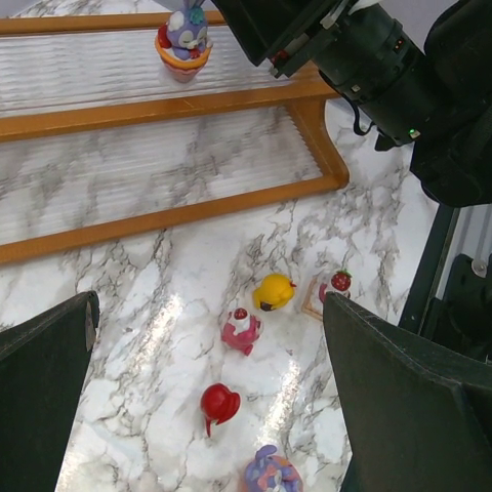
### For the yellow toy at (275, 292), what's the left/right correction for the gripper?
Right 6.0 centimetres

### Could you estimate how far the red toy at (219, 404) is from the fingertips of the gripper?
25.9 centimetres

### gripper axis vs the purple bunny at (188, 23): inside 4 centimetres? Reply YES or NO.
YES

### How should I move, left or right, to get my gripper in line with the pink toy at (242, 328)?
Right

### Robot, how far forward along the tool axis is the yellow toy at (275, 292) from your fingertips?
16.5 centimetres

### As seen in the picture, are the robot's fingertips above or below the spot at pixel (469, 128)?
Below

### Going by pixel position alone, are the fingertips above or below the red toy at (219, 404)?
Above

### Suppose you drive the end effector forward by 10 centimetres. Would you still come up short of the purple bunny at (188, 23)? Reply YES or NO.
YES

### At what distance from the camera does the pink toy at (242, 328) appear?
40.4 centimetres

